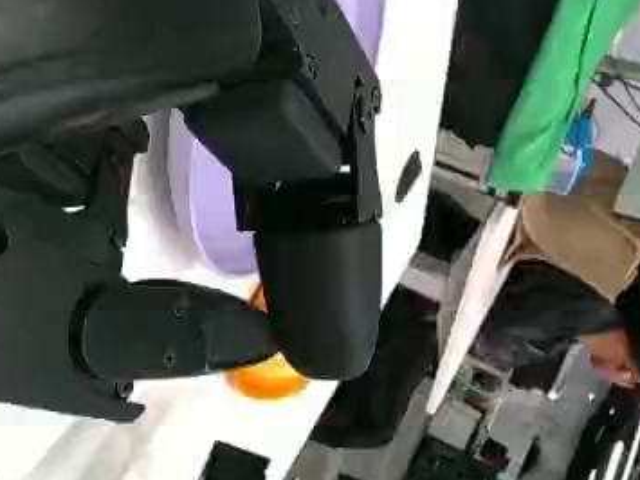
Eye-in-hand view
Hey, which is nearer the camera, point (x=420, y=289) or point (x=136, y=246)? Answer in a sentence. Answer: Pretty sure it's point (x=136, y=246).
Does point (x=399, y=156) appear deeper in the image than point (x=101, y=424)? Answer yes or no. Answer: Yes
Is point (x=516, y=251) located more distant from the camera compared to point (x=173, y=136)? Answer yes or no. Answer: Yes
